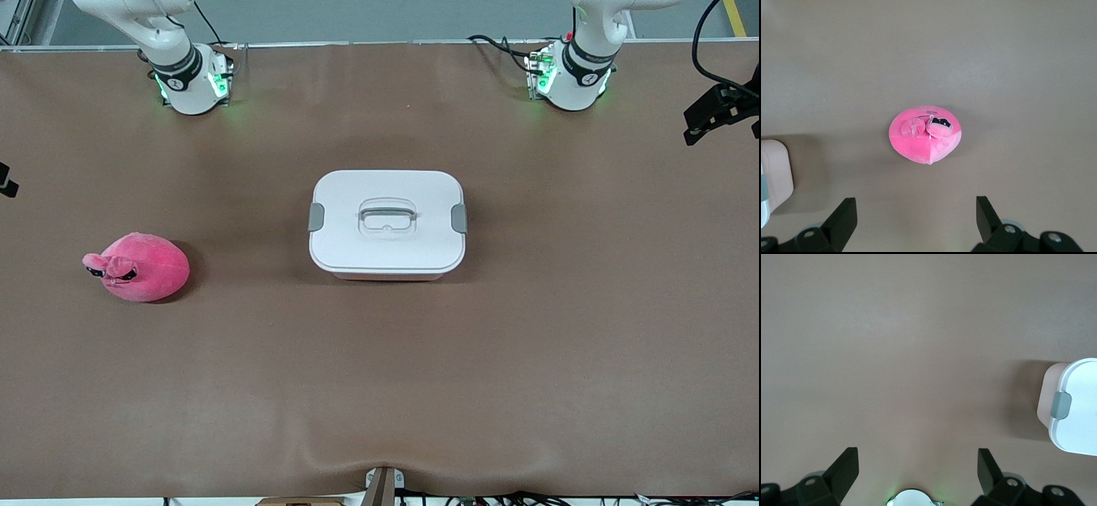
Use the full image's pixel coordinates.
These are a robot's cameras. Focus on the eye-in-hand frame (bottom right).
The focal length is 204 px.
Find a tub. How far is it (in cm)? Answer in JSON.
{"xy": [1076, 411], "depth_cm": 48.6}
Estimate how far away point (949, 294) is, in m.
0.599
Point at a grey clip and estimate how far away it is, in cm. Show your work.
Pixel: (1061, 405)
Edge pixels: (1058, 420), (1064, 392)
Span in the image = sqrt((1064 - 1058)**2 + (420 - 392)**2) = 29 px
Real span ~ 6.8 cm
Depth = focal length * real span / span in the image = 204 * 6.8 / 29 = 47.8 cm
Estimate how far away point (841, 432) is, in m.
0.688
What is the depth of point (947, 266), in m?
0.586
